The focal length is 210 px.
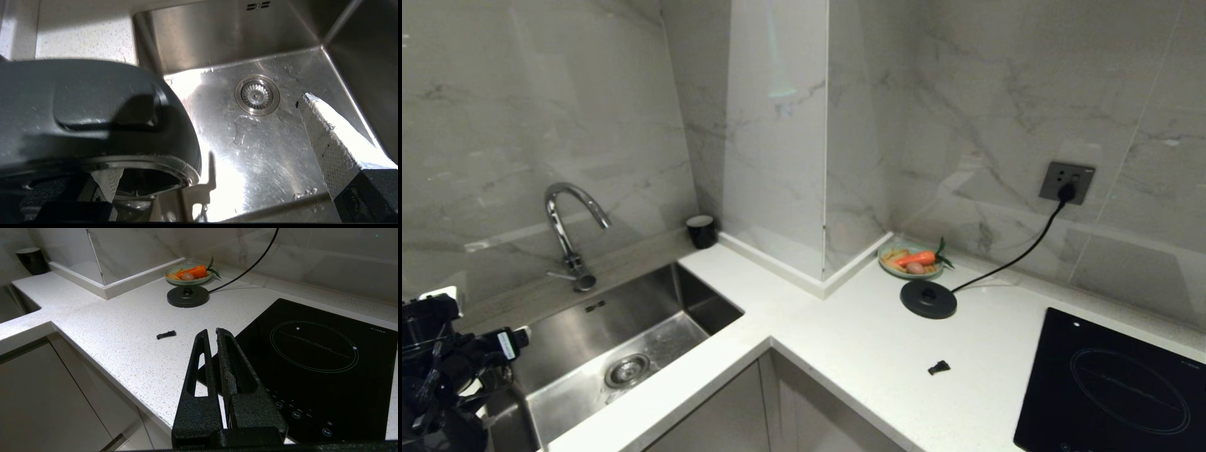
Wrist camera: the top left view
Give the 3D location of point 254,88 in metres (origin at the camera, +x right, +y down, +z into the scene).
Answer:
(0.146, -0.061, 0.561)

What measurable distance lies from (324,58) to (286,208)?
0.401 meters

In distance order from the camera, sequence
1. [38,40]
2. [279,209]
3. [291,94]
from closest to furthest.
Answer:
[38,40] < [279,209] < [291,94]

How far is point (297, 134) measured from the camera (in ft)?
1.675

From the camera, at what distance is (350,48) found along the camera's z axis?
50.4 cm

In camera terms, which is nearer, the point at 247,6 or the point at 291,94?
the point at 247,6

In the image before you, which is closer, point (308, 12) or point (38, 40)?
point (38, 40)

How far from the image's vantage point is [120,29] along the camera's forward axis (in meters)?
0.362

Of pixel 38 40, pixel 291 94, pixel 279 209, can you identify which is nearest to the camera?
pixel 38 40

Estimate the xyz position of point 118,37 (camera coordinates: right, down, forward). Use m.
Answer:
(-0.134, -0.124, 0.355)

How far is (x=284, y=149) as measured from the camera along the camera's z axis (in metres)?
0.495

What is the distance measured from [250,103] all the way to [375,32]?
296mm

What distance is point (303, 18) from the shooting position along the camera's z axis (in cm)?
46.5

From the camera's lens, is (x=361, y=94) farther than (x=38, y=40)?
Yes

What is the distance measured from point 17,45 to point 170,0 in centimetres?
25.2

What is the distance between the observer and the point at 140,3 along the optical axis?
39.3 cm

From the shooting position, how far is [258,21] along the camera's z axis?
451mm

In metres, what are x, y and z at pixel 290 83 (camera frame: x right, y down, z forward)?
(0.244, -0.074, 0.567)

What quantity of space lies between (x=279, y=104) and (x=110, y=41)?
0.414m

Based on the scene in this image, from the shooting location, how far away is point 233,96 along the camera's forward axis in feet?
1.808

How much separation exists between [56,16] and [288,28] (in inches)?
18.37

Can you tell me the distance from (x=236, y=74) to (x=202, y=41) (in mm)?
147

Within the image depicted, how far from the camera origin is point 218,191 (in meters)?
0.456
